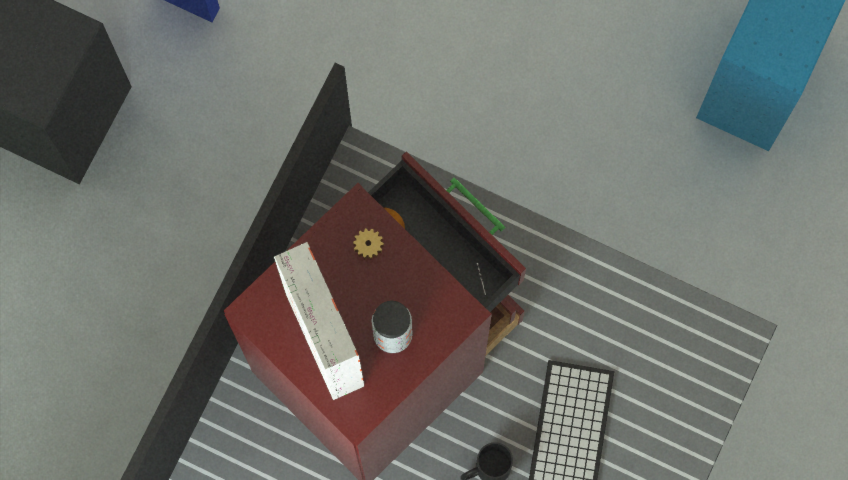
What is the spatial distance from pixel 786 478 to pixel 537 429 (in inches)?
37.60

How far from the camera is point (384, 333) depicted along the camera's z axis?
3.501 metres

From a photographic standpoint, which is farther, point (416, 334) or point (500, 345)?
point (500, 345)

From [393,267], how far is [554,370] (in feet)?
2.170

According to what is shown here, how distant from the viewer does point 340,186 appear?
4320 mm

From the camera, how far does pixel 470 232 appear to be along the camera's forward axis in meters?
3.716

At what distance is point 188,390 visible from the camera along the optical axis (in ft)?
12.989

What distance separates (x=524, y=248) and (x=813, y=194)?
105.8 centimetres

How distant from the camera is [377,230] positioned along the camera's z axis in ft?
12.087

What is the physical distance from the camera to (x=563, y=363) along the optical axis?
4.225 metres

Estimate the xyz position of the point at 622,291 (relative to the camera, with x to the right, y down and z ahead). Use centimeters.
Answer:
(39.0, 10.1, 427.1)

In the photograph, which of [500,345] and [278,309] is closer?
[278,309]

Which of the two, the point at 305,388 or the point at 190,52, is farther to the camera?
the point at 190,52

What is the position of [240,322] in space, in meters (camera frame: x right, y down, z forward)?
(-0.308, 0.138, 3.649)

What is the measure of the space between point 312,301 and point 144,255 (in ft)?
5.760

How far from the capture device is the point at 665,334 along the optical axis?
13.950ft

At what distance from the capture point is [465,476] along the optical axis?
4112 mm
